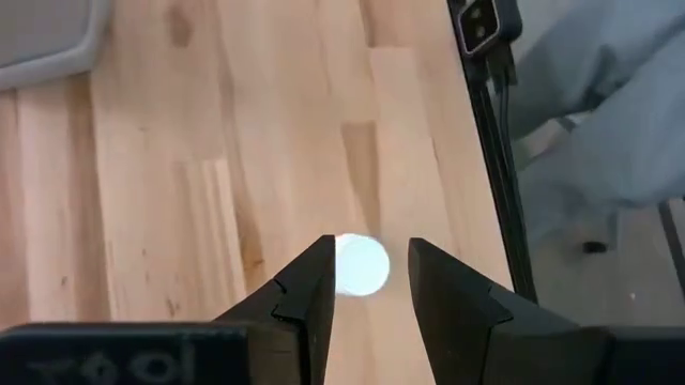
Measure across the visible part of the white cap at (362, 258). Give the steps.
Real size ≈ 3.9 cm
Opposite edges: (362, 234), (362, 295)
Size in pixels = 295 - 234 = 61 px
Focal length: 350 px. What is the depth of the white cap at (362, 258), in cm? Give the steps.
Depth = focal length * real size / size in pixels = 350 * 3.9 / 61 = 22.4 cm
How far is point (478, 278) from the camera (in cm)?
7.6
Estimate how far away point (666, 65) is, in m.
0.452
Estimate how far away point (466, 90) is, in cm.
35.3
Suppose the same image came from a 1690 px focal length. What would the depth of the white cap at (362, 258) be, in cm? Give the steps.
Depth = focal length * real size / size in pixels = 1690 * 3.9 / 61 = 108.0 cm
